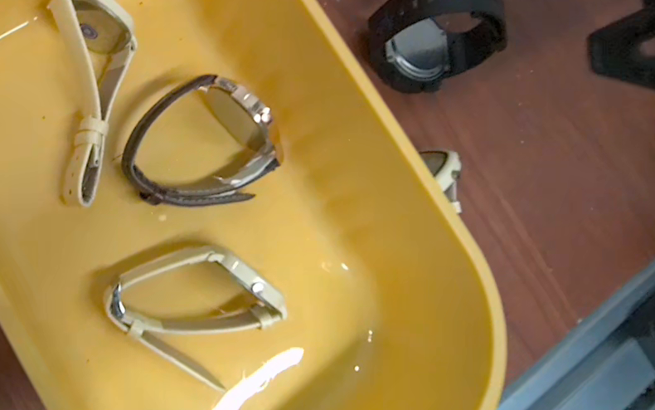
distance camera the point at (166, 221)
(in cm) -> 24.6 cm.
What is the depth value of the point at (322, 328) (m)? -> Estimated at 0.278 m.
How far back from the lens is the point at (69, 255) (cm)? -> Looks like 22.2 cm.
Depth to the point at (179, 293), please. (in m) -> 0.245 m from the camera.
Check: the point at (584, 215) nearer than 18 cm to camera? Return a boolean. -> False
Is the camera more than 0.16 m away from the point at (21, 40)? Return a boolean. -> True
